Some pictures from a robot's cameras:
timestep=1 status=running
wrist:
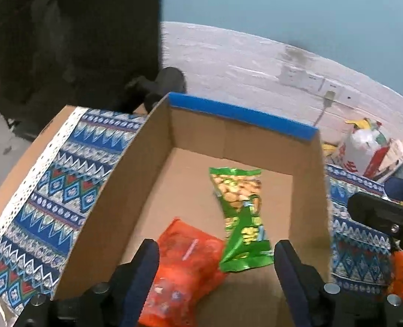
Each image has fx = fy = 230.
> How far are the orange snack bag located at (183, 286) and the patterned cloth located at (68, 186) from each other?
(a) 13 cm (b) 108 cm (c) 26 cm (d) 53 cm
c
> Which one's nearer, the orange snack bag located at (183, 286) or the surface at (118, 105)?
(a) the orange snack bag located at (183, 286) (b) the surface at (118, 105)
a
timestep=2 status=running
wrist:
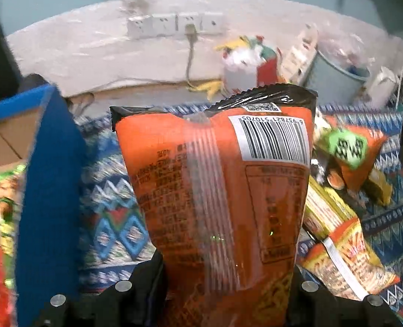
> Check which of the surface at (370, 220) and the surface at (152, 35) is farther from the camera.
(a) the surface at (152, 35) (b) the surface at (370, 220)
a
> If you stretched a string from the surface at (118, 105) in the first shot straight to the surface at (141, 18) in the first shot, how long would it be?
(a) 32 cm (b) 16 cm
a
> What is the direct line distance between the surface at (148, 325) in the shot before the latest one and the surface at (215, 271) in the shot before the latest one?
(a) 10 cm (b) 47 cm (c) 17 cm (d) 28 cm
a
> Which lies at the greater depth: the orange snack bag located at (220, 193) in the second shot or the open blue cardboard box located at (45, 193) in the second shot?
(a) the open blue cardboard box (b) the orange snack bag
a
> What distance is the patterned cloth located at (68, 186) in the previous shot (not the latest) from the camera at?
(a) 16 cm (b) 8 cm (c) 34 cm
c
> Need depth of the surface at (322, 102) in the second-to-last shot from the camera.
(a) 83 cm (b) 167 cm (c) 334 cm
a
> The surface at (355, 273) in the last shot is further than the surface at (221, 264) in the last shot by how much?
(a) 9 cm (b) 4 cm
a
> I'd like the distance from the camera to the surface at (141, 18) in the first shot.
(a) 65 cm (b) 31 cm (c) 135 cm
a
